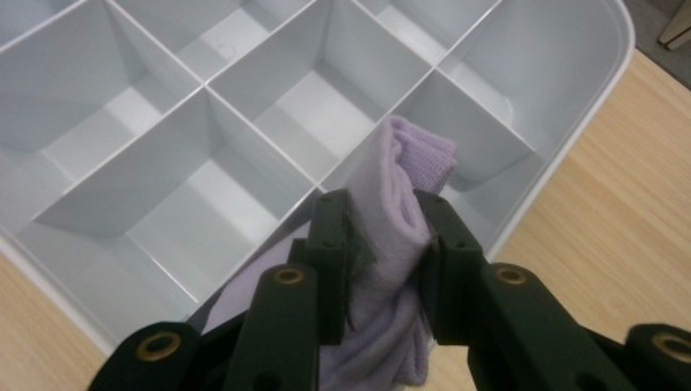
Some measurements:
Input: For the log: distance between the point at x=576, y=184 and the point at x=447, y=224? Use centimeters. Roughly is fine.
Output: ~19 centimeters
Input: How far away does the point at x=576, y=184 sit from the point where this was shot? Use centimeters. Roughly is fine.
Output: ~22 centimeters
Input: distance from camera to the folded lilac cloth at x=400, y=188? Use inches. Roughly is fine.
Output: ~4 inches
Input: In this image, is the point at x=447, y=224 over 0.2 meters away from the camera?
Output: No
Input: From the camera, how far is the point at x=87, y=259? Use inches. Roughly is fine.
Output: ~5 inches
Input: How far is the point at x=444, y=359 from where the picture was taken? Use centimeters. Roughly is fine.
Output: ~18 centimeters
